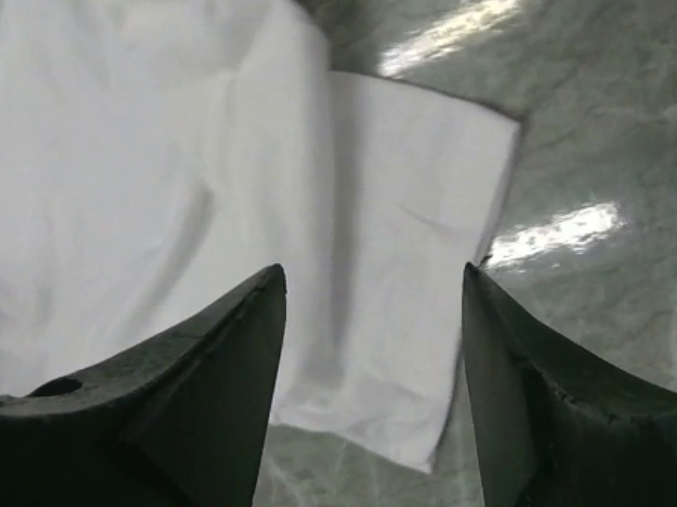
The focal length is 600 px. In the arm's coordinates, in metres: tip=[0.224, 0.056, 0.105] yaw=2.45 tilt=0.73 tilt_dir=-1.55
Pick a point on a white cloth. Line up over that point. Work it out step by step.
White cloth: at (129, 132)
Where the gripper would land: (505, 186)
Offset right in the picture ≈ -0.208 m
Offset up in the picture ≈ 0.000 m
Picture right, in the arm's axes = (cos(yaw), sin(yaw)) = (cos(2.45), sin(2.45)) = (-0.770, 0.638)
Picture up, in the arm's axes = (-sin(yaw), cos(yaw)) = (-0.638, -0.770)
Move = offset right × picture right + offset up × picture up = -0.208 × (-0.770, 0.638) + 0.000 × (-0.638, -0.770) = (0.160, -0.133) m
Goal = tip + move = (0.224, 0.056) + (0.160, -0.133) = (0.384, -0.077) m
Distance to move = √(0.160² + (-0.133)²) = 0.208 m
Lined up before the move (within 0.02 m)? 0.208 ≥ 0.02, so no
